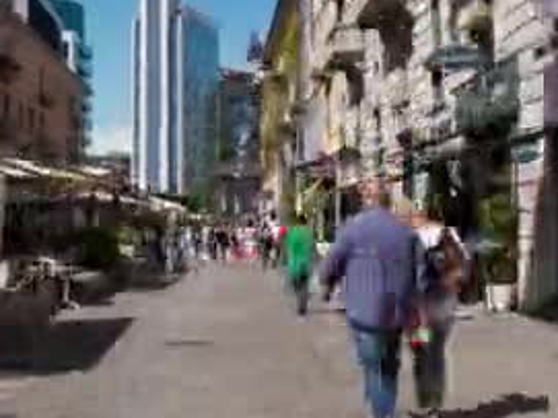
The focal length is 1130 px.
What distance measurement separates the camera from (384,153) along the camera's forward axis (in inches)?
1191

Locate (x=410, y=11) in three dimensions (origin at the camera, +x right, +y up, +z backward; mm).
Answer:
(2998, 4513, -26089)

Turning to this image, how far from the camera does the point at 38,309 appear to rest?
15312 mm

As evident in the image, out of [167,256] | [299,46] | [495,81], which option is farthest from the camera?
[299,46]

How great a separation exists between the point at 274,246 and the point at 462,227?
1827 centimetres

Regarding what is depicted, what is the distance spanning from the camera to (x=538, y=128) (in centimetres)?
1669

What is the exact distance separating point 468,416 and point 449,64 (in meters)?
13.2

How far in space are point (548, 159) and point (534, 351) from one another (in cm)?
537

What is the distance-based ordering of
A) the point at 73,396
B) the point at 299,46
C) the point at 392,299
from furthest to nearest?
1. the point at 299,46
2. the point at 73,396
3. the point at 392,299

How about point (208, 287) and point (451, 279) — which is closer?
point (451, 279)

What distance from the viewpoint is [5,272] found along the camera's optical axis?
51.2 ft

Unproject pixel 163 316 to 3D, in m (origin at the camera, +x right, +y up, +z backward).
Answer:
(-1.79, -1.66, -17.45)

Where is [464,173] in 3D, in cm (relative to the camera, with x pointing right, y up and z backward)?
(348, 66, -2154)

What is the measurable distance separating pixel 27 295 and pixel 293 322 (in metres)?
3.87

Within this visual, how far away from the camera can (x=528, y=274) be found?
17.6m

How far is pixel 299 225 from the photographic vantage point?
1917 cm

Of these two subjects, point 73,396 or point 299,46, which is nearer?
point 73,396

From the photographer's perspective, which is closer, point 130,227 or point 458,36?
point 458,36

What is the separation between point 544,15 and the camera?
15.4 meters

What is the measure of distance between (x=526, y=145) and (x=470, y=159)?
12.8 ft

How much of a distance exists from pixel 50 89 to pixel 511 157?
62308 mm

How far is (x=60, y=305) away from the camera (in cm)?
1870

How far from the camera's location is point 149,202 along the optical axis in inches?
1401
